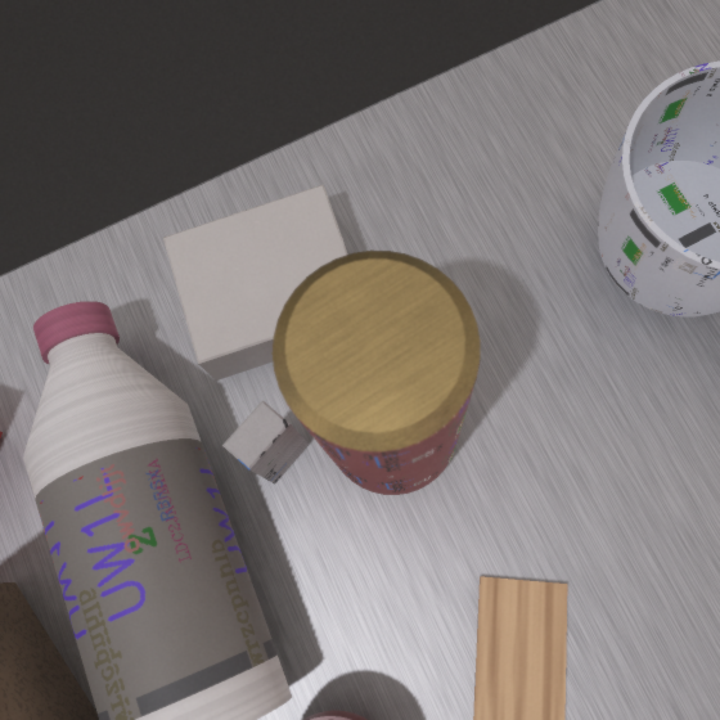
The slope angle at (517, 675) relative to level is 0 deg.
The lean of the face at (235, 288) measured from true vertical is 90 deg.
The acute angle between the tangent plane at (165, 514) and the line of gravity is 57 deg.
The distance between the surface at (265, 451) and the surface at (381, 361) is 0.095 m.
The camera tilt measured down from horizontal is 75 deg.
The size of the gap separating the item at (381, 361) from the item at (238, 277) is 0.018 m.
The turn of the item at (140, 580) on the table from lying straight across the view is 68 deg.
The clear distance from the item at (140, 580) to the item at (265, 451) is 0.011 m.
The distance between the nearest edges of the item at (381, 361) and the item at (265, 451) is 0.008 m.
